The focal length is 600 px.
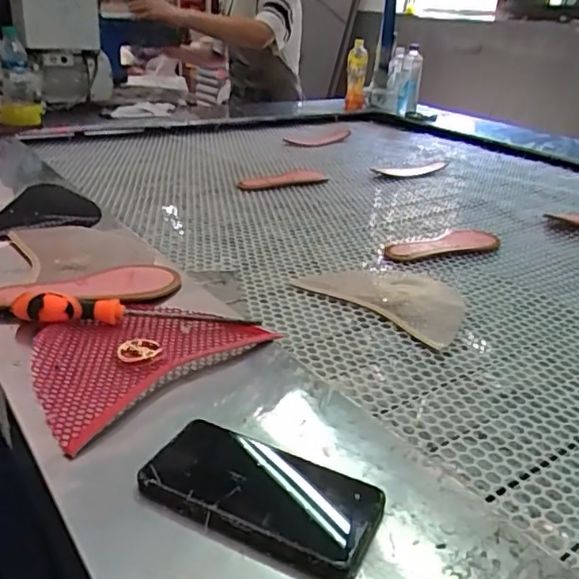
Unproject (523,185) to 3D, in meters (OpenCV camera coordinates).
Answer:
(0.518, -0.231, 1.323)

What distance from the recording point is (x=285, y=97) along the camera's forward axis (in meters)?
2.138

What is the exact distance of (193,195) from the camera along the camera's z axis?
1.132 metres

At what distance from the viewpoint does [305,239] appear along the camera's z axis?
975 millimetres

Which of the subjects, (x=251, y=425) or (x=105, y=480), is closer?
(x=105, y=480)

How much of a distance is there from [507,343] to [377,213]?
1.572 ft

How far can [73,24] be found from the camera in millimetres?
1496

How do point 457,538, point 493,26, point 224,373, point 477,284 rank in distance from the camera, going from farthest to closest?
point 493,26, point 477,284, point 224,373, point 457,538

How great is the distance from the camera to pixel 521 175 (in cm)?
138.5

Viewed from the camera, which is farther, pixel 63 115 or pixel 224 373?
pixel 63 115

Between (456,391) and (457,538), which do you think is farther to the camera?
(456,391)

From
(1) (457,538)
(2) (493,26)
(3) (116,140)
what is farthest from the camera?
(2) (493,26)

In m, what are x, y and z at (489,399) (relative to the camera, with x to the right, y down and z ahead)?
(0.197, 0.108, 0.588)

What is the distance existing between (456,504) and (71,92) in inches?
58.91

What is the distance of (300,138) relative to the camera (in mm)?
1733

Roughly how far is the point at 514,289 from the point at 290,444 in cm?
49.1

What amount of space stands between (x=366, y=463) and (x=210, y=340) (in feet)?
0.748

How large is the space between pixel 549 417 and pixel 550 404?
0.073 feet

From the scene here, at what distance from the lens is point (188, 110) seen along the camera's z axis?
1.796 meters

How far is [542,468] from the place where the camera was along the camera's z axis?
19.74 inches

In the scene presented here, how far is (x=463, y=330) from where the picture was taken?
2.324 feet

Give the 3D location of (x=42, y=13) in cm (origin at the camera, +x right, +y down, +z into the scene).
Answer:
(-60.9, -67.9, 146.8)

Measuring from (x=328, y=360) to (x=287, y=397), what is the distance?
12.4 centimetres
